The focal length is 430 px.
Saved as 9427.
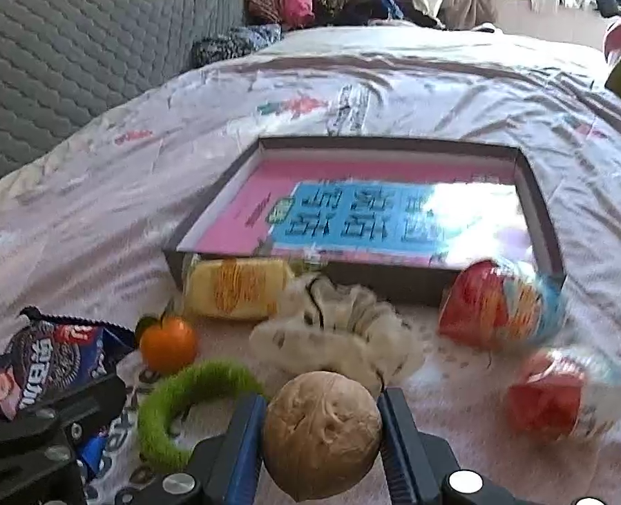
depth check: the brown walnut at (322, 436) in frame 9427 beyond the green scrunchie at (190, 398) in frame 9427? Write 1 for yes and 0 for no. 0
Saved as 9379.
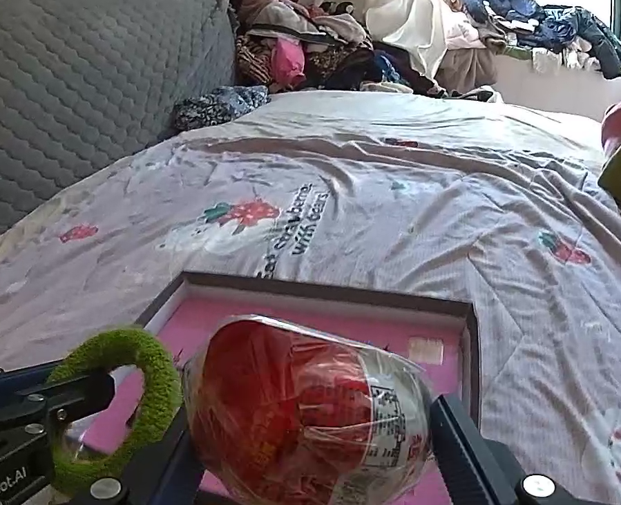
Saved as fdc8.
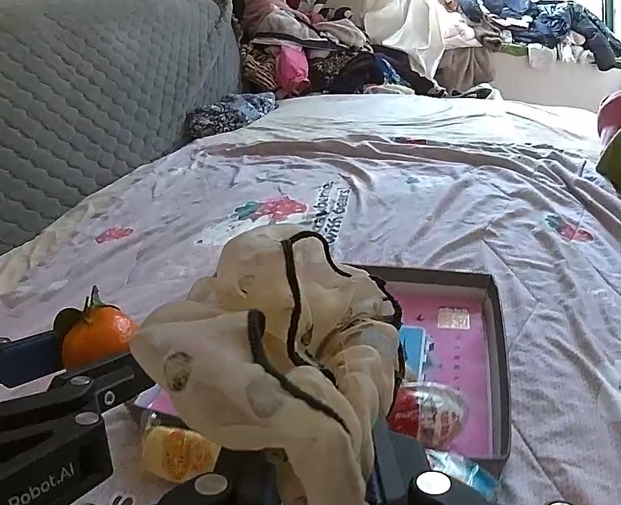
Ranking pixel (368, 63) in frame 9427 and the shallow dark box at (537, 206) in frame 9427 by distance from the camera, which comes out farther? Pixel (368, 63) in frame 9427
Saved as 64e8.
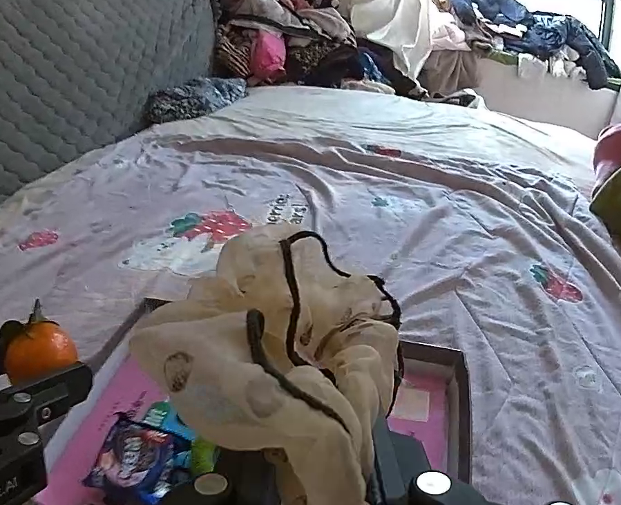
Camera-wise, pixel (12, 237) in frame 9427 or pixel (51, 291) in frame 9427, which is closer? Pixel (51, 291) in frame 9427
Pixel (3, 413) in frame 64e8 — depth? About 109 millimeters
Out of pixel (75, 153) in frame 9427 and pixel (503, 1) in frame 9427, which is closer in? Pixel (75, 153) in frame 9427
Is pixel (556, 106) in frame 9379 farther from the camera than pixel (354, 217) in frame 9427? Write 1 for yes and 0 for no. 1
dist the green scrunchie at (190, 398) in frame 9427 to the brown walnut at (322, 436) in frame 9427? About 152 millimeters
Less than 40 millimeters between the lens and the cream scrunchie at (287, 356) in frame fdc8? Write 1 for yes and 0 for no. 0
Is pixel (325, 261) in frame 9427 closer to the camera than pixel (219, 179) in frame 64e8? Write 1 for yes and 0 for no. 1
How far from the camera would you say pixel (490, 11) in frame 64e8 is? About 2311 millimeters
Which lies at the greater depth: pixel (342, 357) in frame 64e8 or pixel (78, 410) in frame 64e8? Pixel (78, 410) in frame 64e8
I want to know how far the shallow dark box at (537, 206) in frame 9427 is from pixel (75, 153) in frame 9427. About 686 millimeters
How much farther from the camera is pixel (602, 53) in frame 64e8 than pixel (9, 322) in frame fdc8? 1636 millimeters
